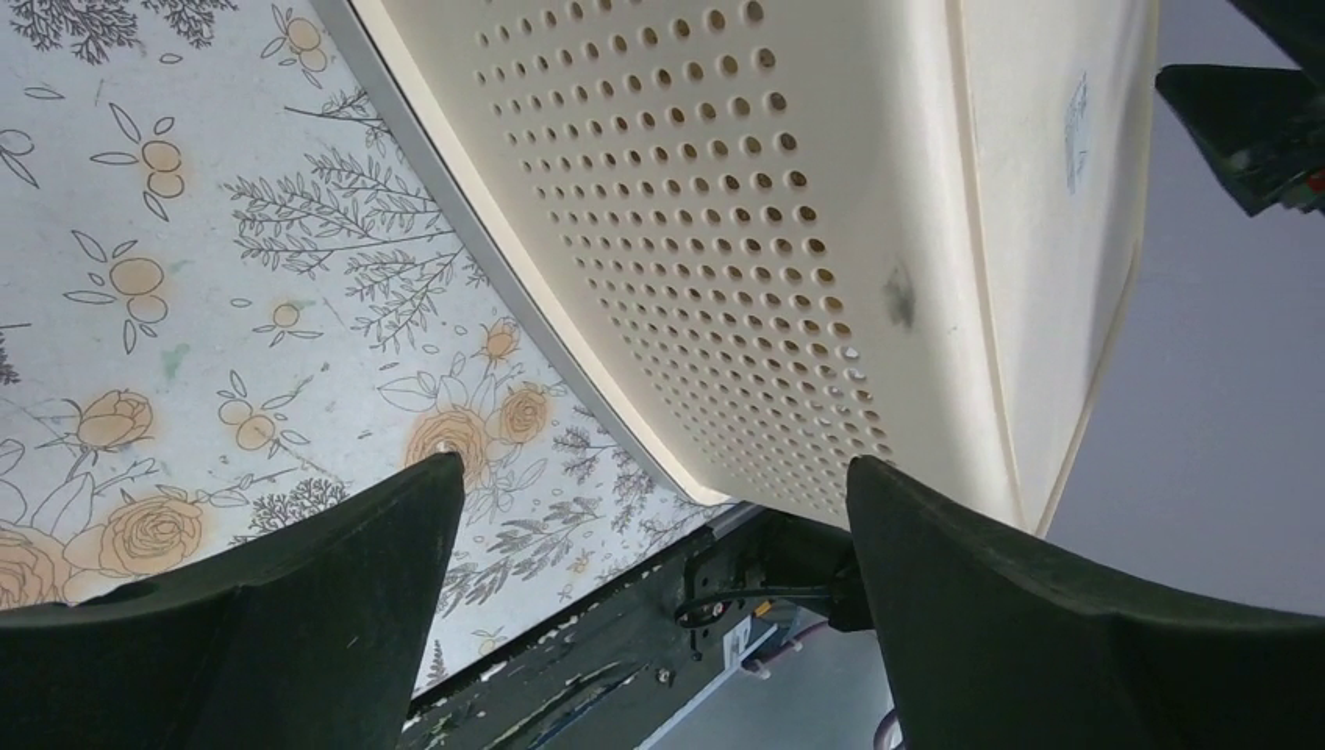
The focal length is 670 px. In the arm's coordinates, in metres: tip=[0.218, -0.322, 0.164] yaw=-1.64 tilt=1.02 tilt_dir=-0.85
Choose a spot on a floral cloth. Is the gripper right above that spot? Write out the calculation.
Floral cloth: pixel (264, 342)
Going straight down, the gripper lands at: (342, 369)
Offset right in the picture ≈ -0.025 m
Offset up in the picture ≈ 0.013 m
Picture right, in the arm's axes = (cos(yaw), sin(yaw)) = (cos(-1.64), sin(-1.64)) = (-0.069, -0.998)
Picture up, in the arm's axes = (-sin(yaw), cos(yaw)) = (0.998, -0.069)
Move = offset right * picture right + offset up * picture up = -0.025 * (-0.069, -0.998) + 0.013 * (0.998, -0.069) = (0.015, 0.024) m
Target = tip + move = (0.218, -0.322) + (0.015, 0.024) = (0.233, -0.298) m
Distance to move = sqrt(0.015^2 + 0.024^2) = 0.028 m
Lined up (within 0.02 m)? 0.028 >= 0.02, so no
